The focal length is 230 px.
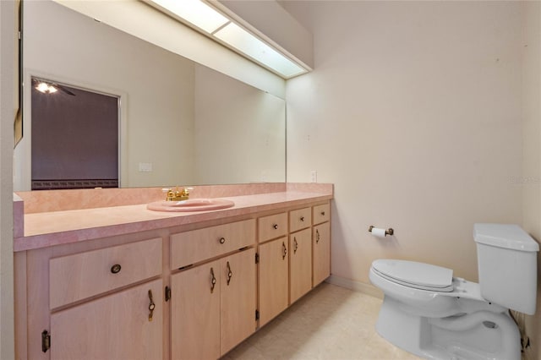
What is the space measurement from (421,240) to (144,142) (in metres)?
2.09

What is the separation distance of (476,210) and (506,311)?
0.61 m

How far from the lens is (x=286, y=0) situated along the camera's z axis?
2500 millimetres

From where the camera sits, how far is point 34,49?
42.6 inches

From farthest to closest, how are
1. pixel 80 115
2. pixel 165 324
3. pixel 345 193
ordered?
pixel 345 193, pixel 80 115, pixel 165 324

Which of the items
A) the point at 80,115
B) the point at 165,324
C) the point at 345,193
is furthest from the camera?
the point at 345,193

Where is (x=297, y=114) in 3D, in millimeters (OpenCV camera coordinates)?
(280, -688, 2459)

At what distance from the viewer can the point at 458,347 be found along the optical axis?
1348 millimetres

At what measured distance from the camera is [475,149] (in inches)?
61.9

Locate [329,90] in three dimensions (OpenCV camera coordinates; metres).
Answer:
(0.56, -0.85, 2.23)

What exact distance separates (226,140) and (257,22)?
919 millimetres

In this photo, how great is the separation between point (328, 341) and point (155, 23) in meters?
2.33

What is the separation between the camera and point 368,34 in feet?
6.60

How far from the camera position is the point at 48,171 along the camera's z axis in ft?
3.63

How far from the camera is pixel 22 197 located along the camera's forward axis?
1.02 m

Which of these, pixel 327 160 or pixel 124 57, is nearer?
pixel 124 57

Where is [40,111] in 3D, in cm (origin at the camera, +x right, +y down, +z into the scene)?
(-107, -32, 109)

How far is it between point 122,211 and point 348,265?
6.09 ft

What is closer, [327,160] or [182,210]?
[182,210]

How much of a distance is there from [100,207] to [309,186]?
170 centimetres

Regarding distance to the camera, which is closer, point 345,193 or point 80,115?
point 80,115

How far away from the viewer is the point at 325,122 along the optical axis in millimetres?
2248

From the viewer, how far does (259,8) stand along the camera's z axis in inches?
68.1
